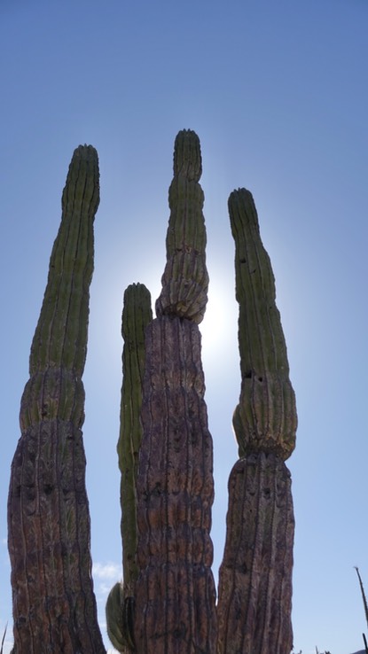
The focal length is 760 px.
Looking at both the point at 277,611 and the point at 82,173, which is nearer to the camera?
the point at 277,611

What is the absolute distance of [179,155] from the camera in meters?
8.10

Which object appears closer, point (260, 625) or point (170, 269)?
point (260, 625)

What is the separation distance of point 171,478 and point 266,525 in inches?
34.3

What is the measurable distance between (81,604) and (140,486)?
97cm

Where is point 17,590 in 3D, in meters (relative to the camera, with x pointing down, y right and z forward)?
(1.94, -1.23, 5.59)

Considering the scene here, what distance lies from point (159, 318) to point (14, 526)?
2176 millimetres

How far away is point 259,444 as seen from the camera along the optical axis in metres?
6.42

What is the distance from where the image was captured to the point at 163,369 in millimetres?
6363

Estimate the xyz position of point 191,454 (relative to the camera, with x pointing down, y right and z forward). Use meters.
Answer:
(1.00, 0.06, 5.97)

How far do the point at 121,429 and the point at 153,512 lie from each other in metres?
1.94

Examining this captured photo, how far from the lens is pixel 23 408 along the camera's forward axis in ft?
20.7

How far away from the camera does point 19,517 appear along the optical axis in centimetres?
574

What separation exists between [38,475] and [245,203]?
12.1 feet

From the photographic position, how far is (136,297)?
820 centimetres

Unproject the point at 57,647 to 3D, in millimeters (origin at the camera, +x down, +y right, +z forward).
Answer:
(2272, -899, 5371)

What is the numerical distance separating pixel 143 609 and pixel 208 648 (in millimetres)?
540

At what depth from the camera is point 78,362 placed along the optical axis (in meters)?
6.61

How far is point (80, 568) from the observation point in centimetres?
575

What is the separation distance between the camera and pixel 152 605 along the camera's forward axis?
17.9 feet
